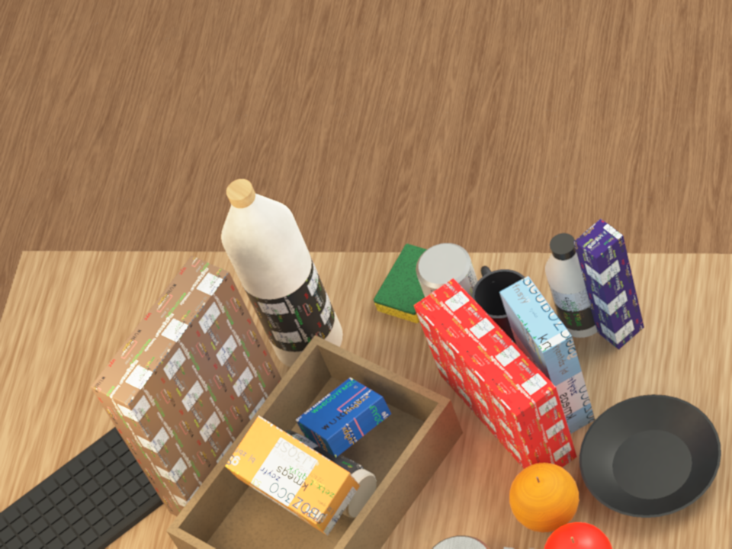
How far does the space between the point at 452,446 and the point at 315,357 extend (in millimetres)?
199

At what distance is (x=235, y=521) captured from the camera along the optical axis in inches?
98.71

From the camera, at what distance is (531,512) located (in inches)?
92.80

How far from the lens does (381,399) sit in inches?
96.75

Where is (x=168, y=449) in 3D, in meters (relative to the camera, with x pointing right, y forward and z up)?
(-0.222, 2.383, -0.197)

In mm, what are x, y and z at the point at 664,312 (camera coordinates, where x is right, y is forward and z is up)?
(358, 2539, -45)

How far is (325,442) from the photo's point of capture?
96.16 inches

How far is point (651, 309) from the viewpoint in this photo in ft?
8.352

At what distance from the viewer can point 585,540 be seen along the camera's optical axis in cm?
230.9

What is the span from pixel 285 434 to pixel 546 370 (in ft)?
0.989

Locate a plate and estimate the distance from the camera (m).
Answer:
(650, 456), 2.426 m

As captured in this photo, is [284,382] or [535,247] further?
[535,247]

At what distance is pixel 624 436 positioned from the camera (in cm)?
244.7

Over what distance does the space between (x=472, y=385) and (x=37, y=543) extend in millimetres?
562

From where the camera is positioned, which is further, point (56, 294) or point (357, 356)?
point (56, 294)

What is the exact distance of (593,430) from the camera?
8.009 ft

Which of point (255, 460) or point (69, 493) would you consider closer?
point (255, 460)

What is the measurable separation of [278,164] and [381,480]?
4.749 ft
